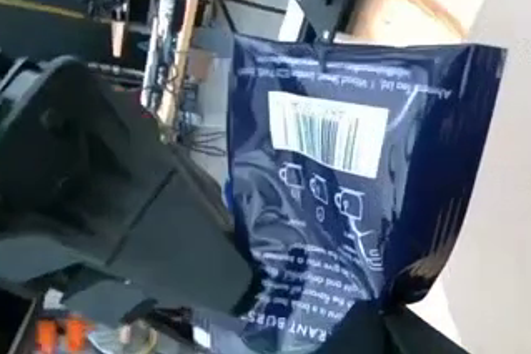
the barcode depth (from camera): 10.0 cm.
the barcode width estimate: 1.1 cm.
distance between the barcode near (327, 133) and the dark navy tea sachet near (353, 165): 0.8 cm.
